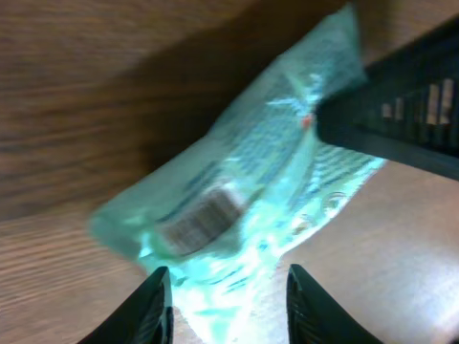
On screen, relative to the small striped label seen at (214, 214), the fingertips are lower.
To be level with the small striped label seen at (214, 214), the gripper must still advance 1.5 centimeters.
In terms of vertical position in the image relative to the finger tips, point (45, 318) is further down.
